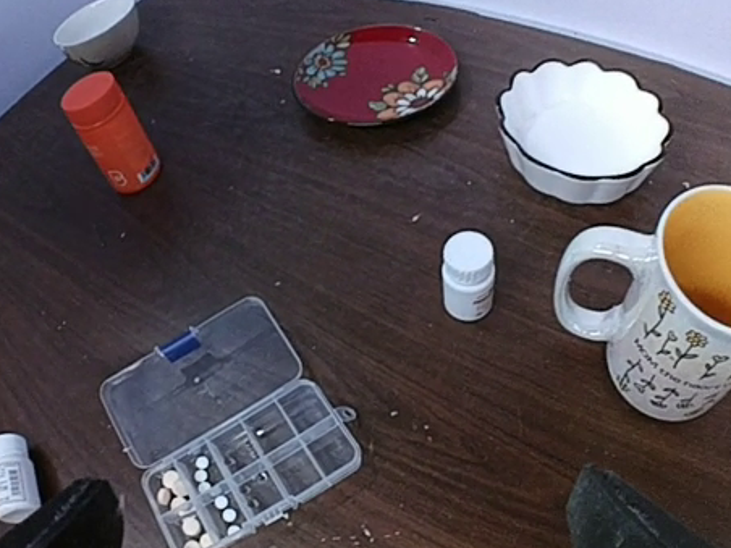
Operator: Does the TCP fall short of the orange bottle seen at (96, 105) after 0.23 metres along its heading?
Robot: yes
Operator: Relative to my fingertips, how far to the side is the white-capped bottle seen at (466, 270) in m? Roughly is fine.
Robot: Should be 0.07 metres right.
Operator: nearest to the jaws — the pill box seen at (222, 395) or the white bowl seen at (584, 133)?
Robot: The pill box is nearer.
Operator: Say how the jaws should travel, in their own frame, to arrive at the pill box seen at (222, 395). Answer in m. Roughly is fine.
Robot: Go 0.08 metres left, 0.15 metres down and 0.20 metres forward.
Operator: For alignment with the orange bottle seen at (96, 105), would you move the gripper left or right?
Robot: Left, judging by the image.
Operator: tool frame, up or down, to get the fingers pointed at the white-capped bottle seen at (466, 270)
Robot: Move the gripper down.
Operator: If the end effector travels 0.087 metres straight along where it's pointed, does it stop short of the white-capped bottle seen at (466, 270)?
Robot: yes
